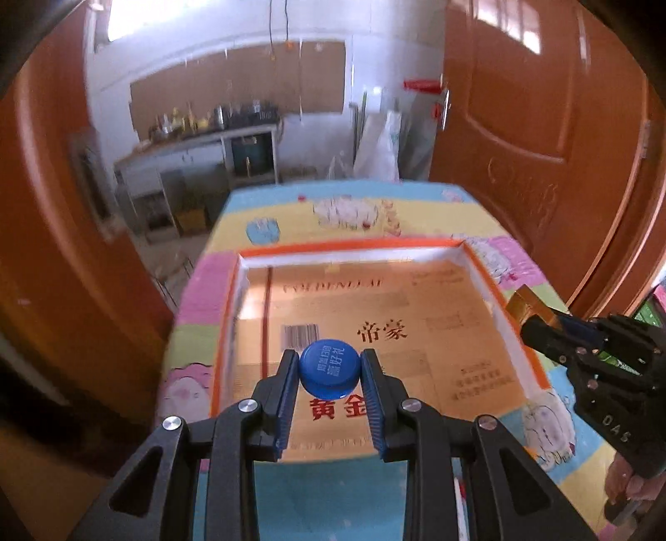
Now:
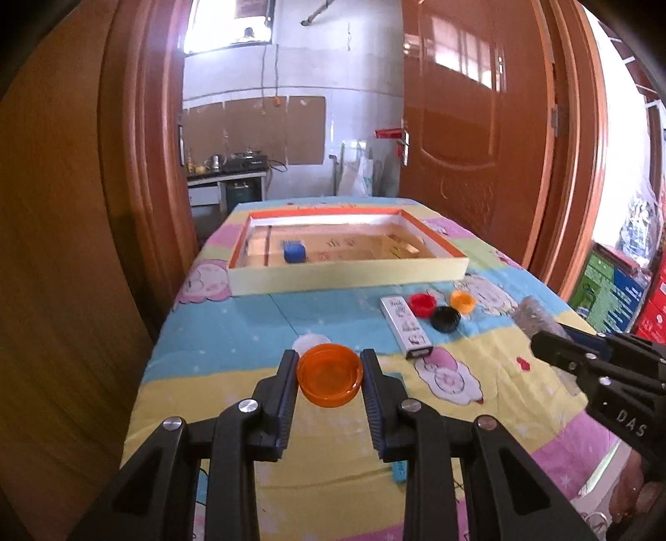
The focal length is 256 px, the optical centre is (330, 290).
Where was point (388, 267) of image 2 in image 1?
hidden
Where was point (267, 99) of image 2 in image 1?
[277, 44]
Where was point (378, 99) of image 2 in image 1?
[407, 46]
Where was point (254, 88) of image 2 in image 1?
[262, 33]
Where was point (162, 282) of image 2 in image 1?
[132, 412]
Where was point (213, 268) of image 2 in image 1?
[191, 390]
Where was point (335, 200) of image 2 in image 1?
[364, 190]
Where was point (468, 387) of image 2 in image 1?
out of view
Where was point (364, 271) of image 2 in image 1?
hidden
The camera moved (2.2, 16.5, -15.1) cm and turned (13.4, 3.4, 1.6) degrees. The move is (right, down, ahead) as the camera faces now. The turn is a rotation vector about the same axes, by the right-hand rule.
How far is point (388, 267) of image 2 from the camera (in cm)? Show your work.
Same point in image 1: hidden, so can't triangulate
Depth by eye ≈ 28.3 cm
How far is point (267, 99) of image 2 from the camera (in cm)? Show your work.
Same point in image 1: (277, 44)
Lens distortion: too large to triangulate
Depth by eye ≈ 169.9 cm
